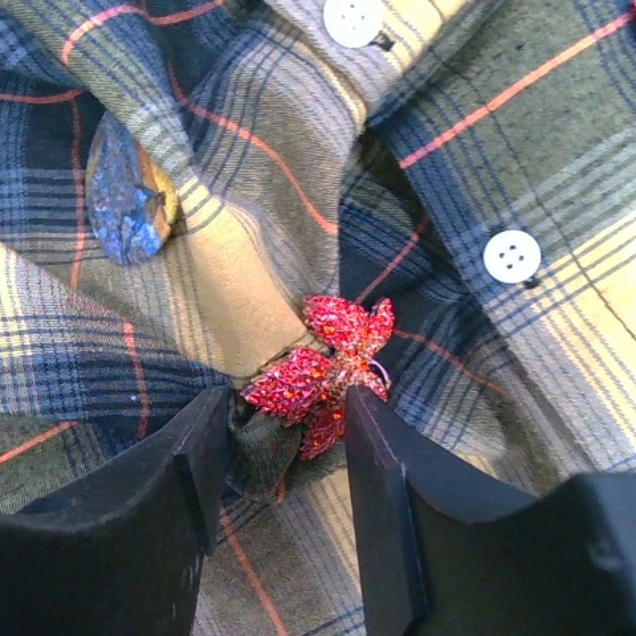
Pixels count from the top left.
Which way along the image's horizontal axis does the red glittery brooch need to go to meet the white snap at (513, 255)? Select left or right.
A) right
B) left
A
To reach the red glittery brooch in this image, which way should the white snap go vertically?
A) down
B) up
A
